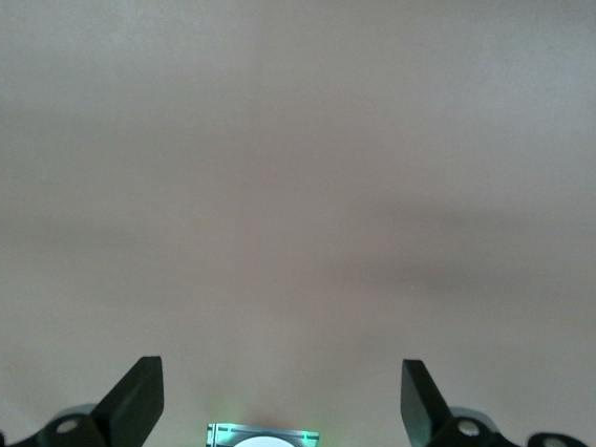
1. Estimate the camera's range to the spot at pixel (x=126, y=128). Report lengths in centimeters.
It's roughly 55.9cm from the lens.
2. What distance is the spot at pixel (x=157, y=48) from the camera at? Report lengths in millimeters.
About 528mm.
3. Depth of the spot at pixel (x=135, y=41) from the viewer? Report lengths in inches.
20.7in.
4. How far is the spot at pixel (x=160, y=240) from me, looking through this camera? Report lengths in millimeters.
The depth is 608mm.
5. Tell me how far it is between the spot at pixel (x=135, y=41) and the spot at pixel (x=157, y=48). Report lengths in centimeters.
roughly 2.9cm
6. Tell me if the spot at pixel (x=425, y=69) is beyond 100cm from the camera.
no
